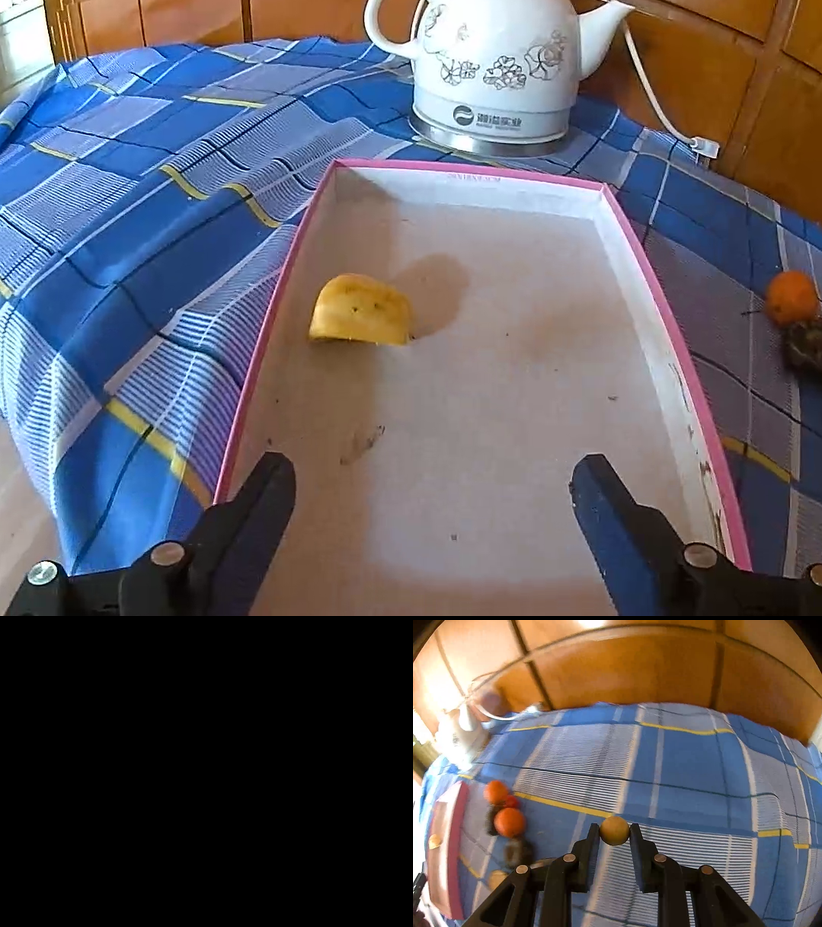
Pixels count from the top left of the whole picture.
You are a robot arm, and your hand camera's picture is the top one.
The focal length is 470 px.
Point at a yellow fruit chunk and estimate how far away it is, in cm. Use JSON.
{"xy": [361, 321], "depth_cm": 19.8}
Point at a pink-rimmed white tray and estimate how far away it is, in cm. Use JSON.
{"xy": [658, 299], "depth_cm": 21.9}
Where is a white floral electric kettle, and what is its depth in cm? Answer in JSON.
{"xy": [496, 55], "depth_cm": 30.9}
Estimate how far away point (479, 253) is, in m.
0.271
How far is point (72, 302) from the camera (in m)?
0.226
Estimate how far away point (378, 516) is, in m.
0.164
